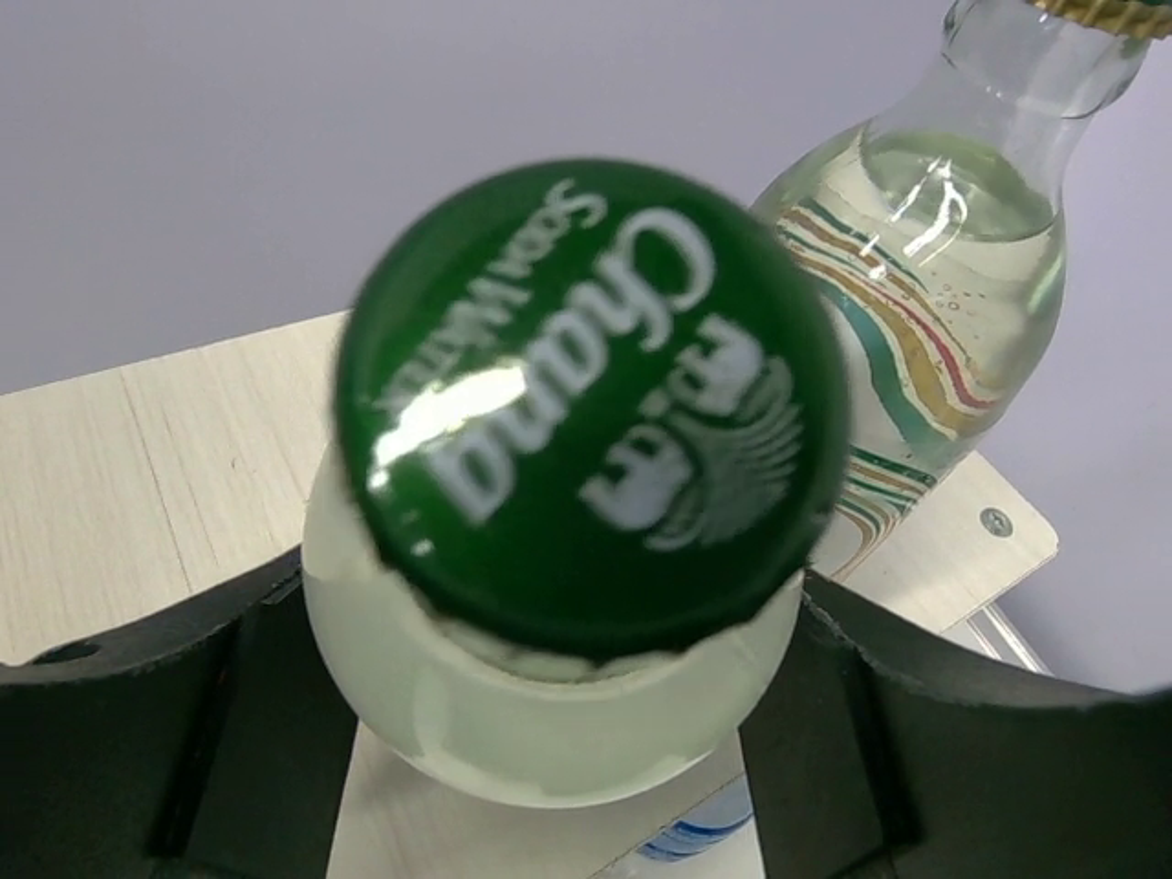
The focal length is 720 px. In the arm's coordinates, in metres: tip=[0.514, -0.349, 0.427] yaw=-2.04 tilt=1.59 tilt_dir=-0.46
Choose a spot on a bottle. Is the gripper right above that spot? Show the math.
Bottle: at (579, 480)
Spot straight below the gripper: (554, 529)
Offset right in the picture ≈ -0.006 m, ignoring height (the point only appears right of the landing spot because of the viewpoint)
Offset up in the picture ≈ -0.033 m, ignoring height (the point only appears above the landing spot because of the viewpoint)
Picture right, in the arm's axes = (cos(yaw), sin(yaw)) = (cos(-2.04), sin(-2.04)) = (-0.452, -0.892)
Picture up, in the arm's axes = (-sin(yaw), cos(yaw)) = (0.892, -0.452)
Move = offset right · picture right + offset up · picture up = -0.006 · (-0.452, -0.892) + (-0.033) · (0.892, -0.452) = (-0.027, 0.020) m
Goal = tip + move = (0.514, -0.349) + (-0.027, 0.020) = (0.487, -0.329) m
Length of the move = √((-0.027)² + 0.020²) = 0.034 m
Lined up (within 0.02 m)? 0.034 ≥ 0.02, so no
